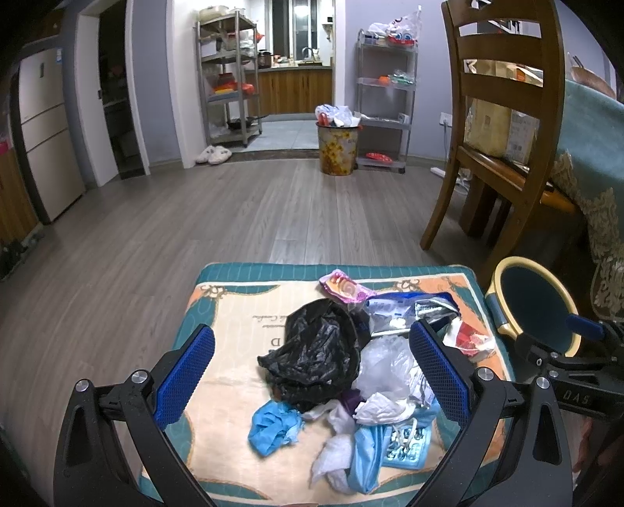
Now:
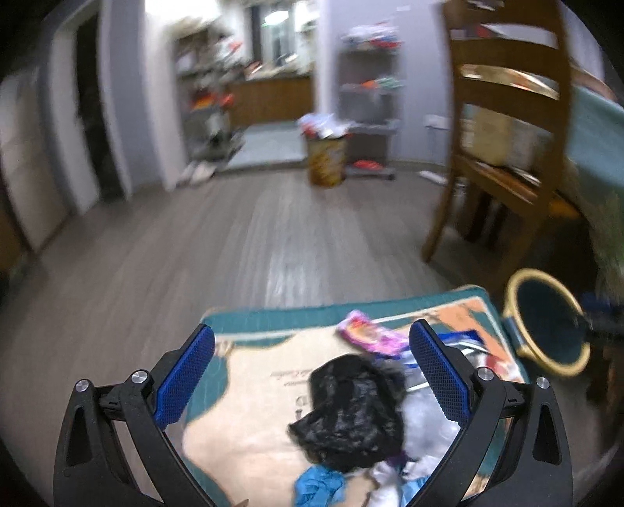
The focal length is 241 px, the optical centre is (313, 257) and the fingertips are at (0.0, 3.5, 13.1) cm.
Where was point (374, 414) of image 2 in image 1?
[334, 351]
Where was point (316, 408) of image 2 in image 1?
[285, 344]
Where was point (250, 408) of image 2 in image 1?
[228, 346]
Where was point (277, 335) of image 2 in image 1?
[264, 284]
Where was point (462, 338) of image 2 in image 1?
[431, 297]
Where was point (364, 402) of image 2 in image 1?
[328, 340]
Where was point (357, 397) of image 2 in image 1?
[322, 334]
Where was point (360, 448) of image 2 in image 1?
[316, 382]
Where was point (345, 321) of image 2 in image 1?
[326, 276]
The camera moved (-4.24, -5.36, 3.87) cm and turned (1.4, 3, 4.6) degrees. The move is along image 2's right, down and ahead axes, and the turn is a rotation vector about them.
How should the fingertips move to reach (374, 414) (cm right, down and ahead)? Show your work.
Same point in image 1: (334, 351)
Lens distortion: too large to triangulate
Depth ≈ 19.8 cm
Right of the camera ≈ 6.1 cm
Down from the camera ≈ 15.7 cm
Offset = (right, down, depth) - fingertips = (6.1, 15.7, 19.8) - (0.0, 3.5, 13.1) = (6.1, 12.2, 6.7) cm
Between the fingers? no
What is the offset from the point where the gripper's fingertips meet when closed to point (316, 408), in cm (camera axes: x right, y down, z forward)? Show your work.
Same point in image 1: (285, 344)
Lens distortion: too large to triangulate
Depth ≈ 23.2 cm
Right of the camera ≈ 0.3 cm
Down from the camera ≈ 16.9 cm
Offset = (right, down, depth) - fingertips = (0.3, 16.9, 23.2) - (0.0, 3.5, 13.1) = (0.3, 13.4, 10.1) cm
Between the fingers? no
